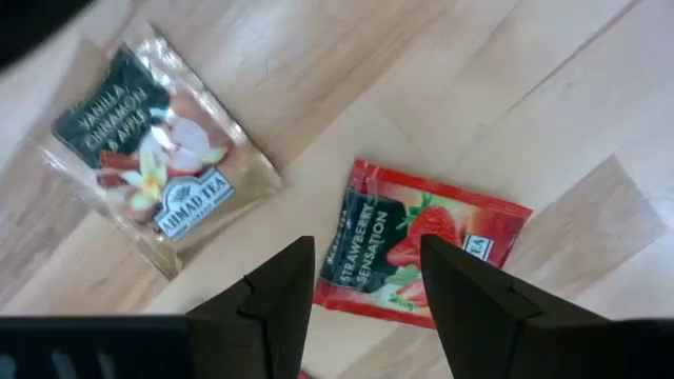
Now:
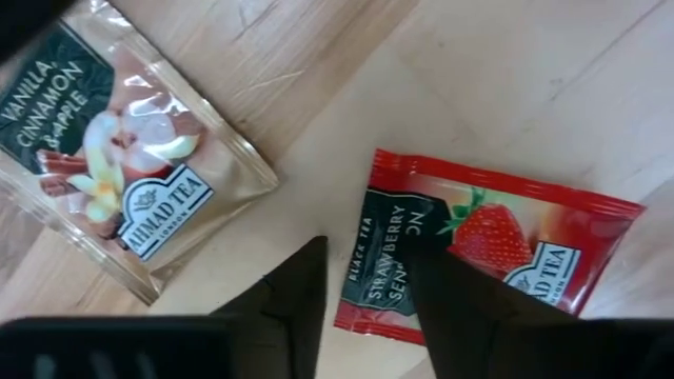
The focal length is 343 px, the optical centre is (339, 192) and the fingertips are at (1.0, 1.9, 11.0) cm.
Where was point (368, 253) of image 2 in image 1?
[342, 240]
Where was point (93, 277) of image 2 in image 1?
[124, 256]
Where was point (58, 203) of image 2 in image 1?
[108, 193]
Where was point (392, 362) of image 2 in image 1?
[359, 337]
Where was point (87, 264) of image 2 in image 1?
[120, 246]
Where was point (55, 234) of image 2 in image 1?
[101, 219]
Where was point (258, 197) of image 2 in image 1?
[267, 195]
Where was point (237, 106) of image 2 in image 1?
[257, 129]
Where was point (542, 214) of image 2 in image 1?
[469, 214]
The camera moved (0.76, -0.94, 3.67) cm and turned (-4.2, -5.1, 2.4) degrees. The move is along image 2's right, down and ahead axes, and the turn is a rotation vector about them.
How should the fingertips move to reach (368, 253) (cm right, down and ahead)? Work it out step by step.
Same point in image 1: (342, 240)
Lens distortion: small
Without the rotation = (342, 240) rotated by (4.2, 5.1, -2.4) degrees = (374, 214)
Shift in y = 214 - 253 = -39 px
Pixels from centre = 214 - 192 = 22 px
Depth = (focal length * move down - pixels from centre * move ahead) / shift = (343 * (-0.94) - 22 * 3.67) / (-39) = (-322.42 - 80.74) / (-39) = -403.16 / (-39) = 10.3 cm
Right of the camera = (x - centre x) * depth / focal length = (368 - 339) * 10.3 / 343 = 0.9 cm
Down from the camera = (y - centre y) * depth / focal length = (253 - 192) * 10.3 / 343 = 1.8 cm
From the fingertips = (right, down, depth) - fingertips = (0.9, 1.8, 10.3) - (1.0, 1.9, 11.0) = (-0.1, -0.1, -0.7) cm
Would the fingertips close on that exact spot? yes
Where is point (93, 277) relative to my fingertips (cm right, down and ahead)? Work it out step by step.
Same point in image 1: (124, 256)
Lens distortion: small
Without the rotation = (124, 256) rotated by (4.2, 5.1, -2.4) degrees = (169, 236)
Shift in x = 169 - 93 = 76 px
Pixels from centre = 169 - 339 = -170 px
Depth = (focal length * move right - pixels from centre * move ahead) / shift = (343 * 0.76 - (-170) * 3.67) / 76 = (260.68 - (-623.9)) / 76 = 884.58 / 76 = 11.6 cm
Right of the camera: about -8.5 cm
Down from the camera: about 2.9 cm
From the fingertips = (right, down, depth) - fingertips = (-8.5, 2.9, 11.6) - (1.0, 1.9, 11.0) = (-9.5, 1.0, 0.6) cm
Would the fingertips close on that exact spot? no
